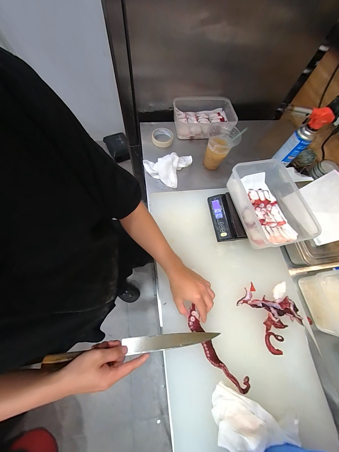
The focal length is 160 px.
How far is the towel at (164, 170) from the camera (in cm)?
59.9
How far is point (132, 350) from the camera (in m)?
0.34
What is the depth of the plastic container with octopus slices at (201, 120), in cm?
67.5
